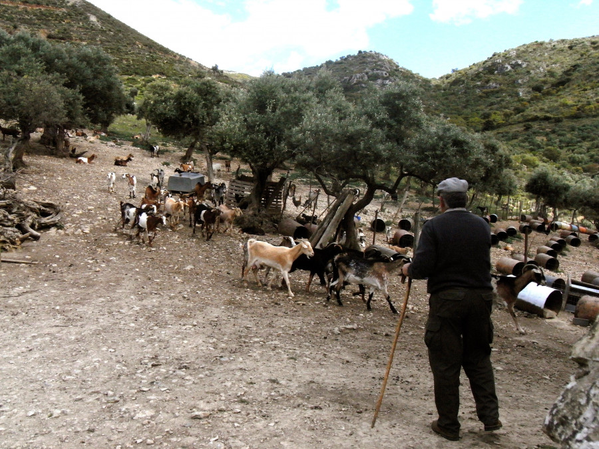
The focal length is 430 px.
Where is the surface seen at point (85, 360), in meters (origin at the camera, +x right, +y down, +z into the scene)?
(-2.60, 1.65, 5.26)

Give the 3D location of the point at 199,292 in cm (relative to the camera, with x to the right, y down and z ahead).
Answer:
(-197, 135, 859)

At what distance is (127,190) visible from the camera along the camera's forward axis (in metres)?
18.5

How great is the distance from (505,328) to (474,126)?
5999 cm

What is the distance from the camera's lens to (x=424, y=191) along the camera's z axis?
3572 cm

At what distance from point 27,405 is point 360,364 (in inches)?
150

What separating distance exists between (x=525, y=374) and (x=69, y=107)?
73.8 ft

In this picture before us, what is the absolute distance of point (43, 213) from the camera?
12.1m

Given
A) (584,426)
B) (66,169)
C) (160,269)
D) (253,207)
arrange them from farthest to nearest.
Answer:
(66,169) → (253,207) → (160,269) → (584,426)

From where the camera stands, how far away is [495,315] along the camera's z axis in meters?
10.3

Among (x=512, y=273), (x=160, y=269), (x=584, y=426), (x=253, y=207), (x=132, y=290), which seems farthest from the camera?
(x=253, y=207)

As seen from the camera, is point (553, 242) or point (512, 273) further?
point (553, 242)

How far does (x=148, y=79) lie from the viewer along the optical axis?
55656 mm

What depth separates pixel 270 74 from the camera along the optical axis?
58.3 feet

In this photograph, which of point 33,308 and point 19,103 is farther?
point 19,103

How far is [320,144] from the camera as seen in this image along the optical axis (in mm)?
13969

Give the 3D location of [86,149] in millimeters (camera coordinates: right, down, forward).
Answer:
(-13147, -4609, 26797)

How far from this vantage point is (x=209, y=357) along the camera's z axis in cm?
557

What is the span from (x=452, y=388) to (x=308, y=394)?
1587 millimetres

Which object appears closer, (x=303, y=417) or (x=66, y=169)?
(x=303, y=417)

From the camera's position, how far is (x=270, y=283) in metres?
9.42

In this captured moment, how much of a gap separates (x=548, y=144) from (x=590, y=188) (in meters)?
29.0

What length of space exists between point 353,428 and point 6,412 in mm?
3228
